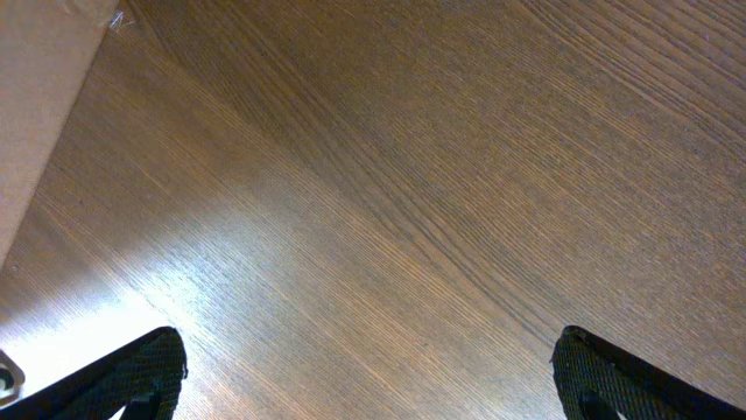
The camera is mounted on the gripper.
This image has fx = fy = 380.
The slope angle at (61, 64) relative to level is 42°.
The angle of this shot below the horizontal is 74°.
